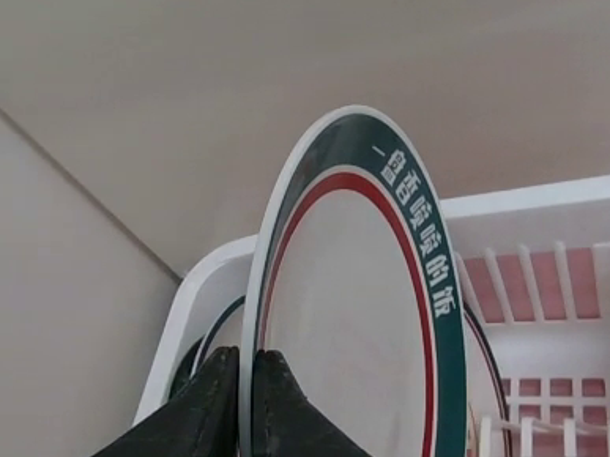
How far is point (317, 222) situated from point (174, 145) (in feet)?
1.103

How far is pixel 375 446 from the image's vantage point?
0.215m

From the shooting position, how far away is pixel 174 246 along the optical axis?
2.118 ft

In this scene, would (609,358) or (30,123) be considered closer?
(609,358)

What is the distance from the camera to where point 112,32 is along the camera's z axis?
0.427 metres

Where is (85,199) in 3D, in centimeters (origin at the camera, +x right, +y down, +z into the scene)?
(-21.4, -2.8, 59.6)

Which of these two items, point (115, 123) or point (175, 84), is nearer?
point (175, 84)

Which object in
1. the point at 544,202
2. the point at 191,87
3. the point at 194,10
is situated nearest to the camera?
the point at 544,202

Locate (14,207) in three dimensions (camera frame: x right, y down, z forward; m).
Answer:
(-0.251, -0.019, 0.523)

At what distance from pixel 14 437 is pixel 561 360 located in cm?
43.5

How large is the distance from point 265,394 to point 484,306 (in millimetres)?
347

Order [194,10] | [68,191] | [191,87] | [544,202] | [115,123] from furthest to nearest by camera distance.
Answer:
[68,191], [115,123], [191,87], [194,10], [544,202]

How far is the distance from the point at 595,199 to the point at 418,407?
0.166 meters

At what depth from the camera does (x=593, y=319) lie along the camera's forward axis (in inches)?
16.22

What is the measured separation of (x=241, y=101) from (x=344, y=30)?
99 millimetres

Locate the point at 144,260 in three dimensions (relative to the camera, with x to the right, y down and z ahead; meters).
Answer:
(-0.175, 0.035, 0.661)

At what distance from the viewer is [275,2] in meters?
0.383

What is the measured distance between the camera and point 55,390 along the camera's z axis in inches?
21.14

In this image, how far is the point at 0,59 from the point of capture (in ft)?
1.540

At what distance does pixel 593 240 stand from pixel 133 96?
0.334 m

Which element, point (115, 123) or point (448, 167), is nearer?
point (448, 167)

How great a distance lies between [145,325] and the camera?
2.138 feet

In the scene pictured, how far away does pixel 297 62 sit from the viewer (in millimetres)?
416
